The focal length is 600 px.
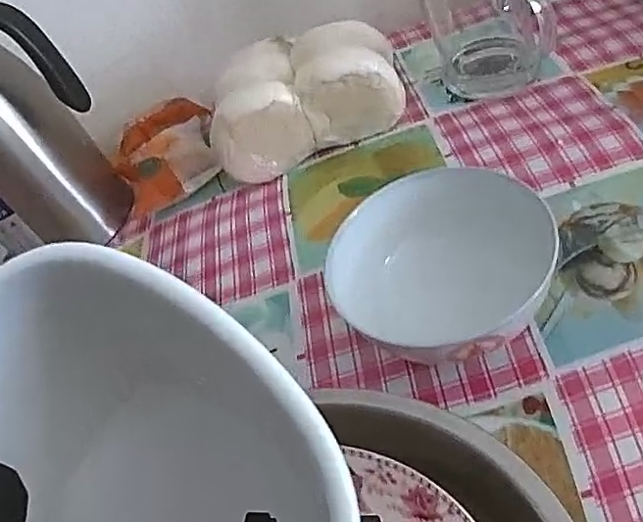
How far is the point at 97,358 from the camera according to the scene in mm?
137

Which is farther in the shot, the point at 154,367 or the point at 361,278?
the point at 361,278

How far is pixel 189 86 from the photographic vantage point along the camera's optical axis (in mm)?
632

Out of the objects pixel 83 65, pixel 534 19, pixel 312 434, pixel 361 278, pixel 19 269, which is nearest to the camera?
pixel 312 434

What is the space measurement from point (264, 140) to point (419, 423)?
0.283 metres

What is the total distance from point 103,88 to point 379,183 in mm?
371

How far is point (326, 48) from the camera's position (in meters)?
0.443

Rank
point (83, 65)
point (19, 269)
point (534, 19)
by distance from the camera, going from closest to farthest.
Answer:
point (19, 269)
point (534, 19)
point (83, 65)

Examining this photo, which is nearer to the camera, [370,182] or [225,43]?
[370,182]

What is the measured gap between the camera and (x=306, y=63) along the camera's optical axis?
44.4cm

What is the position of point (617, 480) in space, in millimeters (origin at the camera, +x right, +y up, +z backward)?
(130, -90, -226)

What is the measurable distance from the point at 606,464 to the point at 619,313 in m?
0.083

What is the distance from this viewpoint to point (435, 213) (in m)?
0.320

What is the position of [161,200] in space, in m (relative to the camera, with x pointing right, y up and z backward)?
(-0.131, 0.053, -0.486)

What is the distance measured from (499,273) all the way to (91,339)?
0.209 metres

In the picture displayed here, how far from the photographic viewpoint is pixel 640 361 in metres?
0.258

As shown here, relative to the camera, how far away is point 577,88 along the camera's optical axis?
41.8 centimetres

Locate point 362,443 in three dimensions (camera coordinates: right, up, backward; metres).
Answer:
(0.016, -0.070, -0.224)

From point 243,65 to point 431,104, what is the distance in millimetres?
154

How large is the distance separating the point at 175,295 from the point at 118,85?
1.898 feet

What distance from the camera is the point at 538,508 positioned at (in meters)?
0.178

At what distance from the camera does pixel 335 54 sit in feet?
1.414

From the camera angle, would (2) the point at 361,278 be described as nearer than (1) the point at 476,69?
Yes
